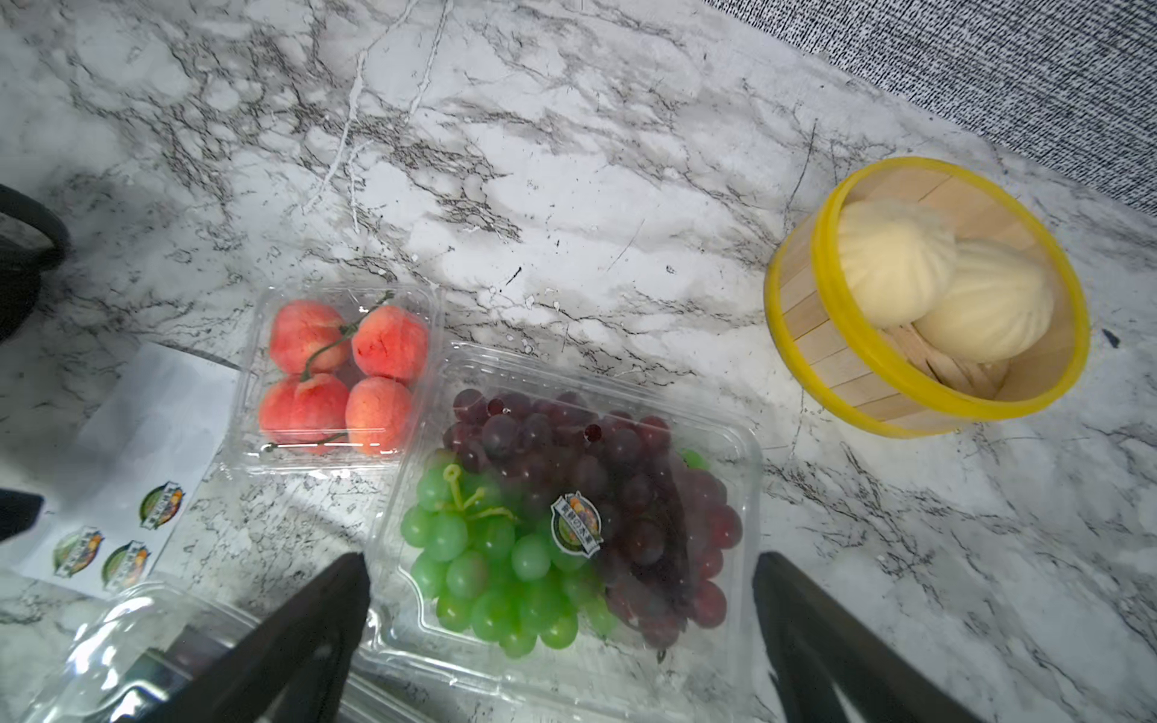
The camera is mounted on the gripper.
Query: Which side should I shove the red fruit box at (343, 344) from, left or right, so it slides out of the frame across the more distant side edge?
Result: Left
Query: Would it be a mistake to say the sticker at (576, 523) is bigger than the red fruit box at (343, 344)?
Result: Yes
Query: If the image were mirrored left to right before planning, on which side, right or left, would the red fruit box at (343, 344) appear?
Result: Right
